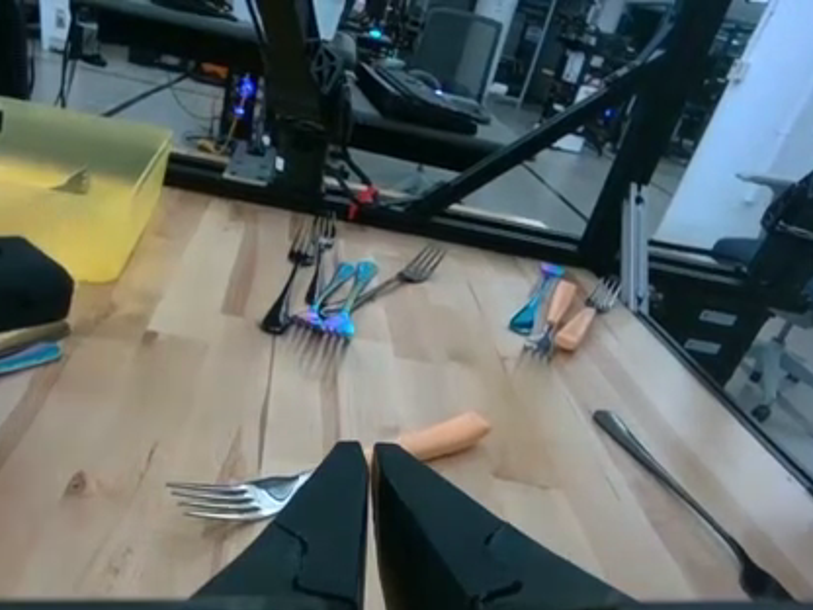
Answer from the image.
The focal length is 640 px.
fingertips to the dark fork at (274,325) along approach axis: 35.0 cm
Hand cam up/down from the gripper's centerline for the thin dark utensil at (761,585): down
forward gap from the gripper tips along the tool axis to the thin dark utensil at (761,585): 17.1 cm
